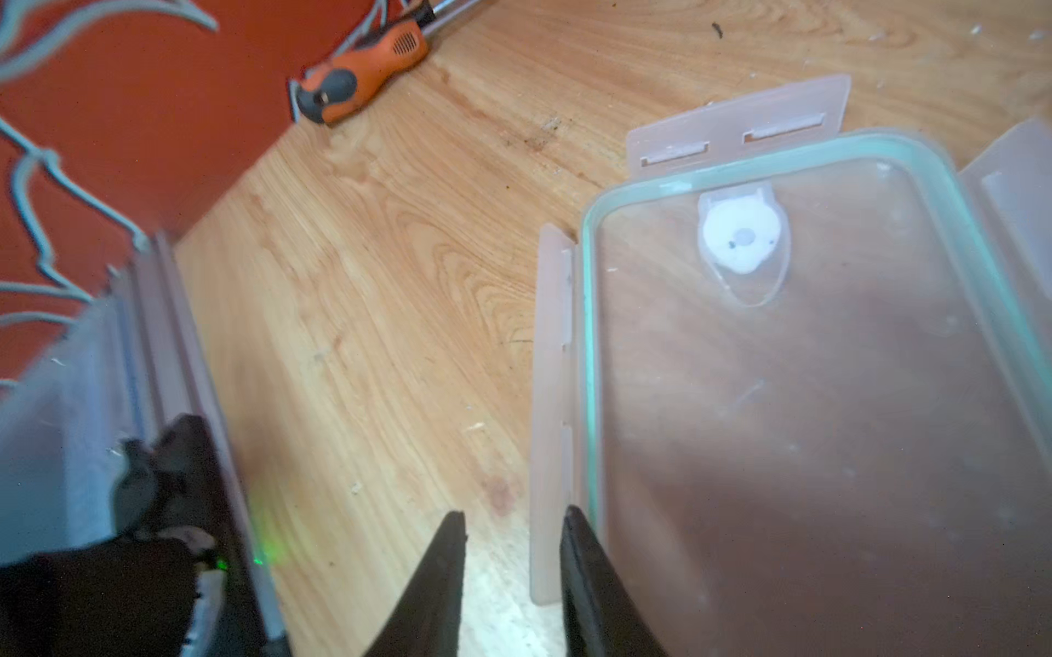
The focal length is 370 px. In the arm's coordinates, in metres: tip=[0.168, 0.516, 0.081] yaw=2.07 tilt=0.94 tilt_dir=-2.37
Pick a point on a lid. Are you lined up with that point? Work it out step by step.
Lid: at (797, 398)
Spot straight below the gripper: (571, 519)
Gap right in the picture ≈ 0.087 m
Gap up in the picture ≈ 0.039 m
Picture right, in the arm's axes = (cos(yaw), sin(yaw)) = (cos(2.07), sin(2.07)) = (-0.479, 0.878)
Picture up, in the arm's axes = (-sin(yaw), cos(yaw)) = (-0.878, -0.479)
Move = gap right × picture right + gap up × picture up = 0.087 × (-0.479, 0.878) + 0.039 × (-0.878, -0.479) = (-0.076, 0.058) m
New position = tip + move = (0.168, 0.516) + (-0.076, 0.058) = (0.092, 0.574) m
Distance to move = √((-0.076)² + 0.058²) = 0.096 m
Lined up (within 0.02 m)? 0.096 ≥ 0.02, so no
